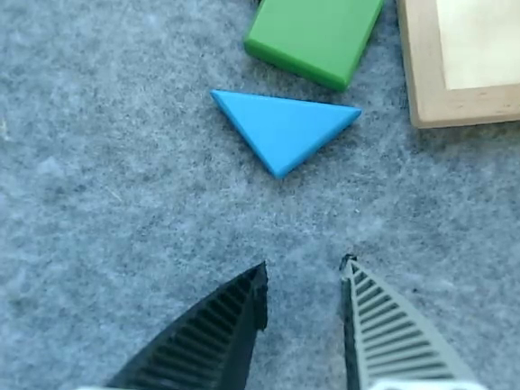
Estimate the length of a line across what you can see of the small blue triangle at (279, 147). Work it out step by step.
Real size ≈ 2.4 cm
Opposite edges: (276, 176), (286, 98)
Apparent size = sqrt((286 - 276)^2 + (176 - 98)^2) = 79 px
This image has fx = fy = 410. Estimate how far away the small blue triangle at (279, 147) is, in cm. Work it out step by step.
Distance = focal length * real size / apparent size = 410 * 2.4 / 79 = 12.5 cm
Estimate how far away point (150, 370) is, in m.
0.08
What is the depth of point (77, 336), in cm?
12.5
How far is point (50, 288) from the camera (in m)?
0.13
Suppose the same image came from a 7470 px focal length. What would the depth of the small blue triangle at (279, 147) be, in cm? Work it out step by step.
Distance = focal length * real size / apparent size = 7470 * 2.4 / 79 = 226.9 cm
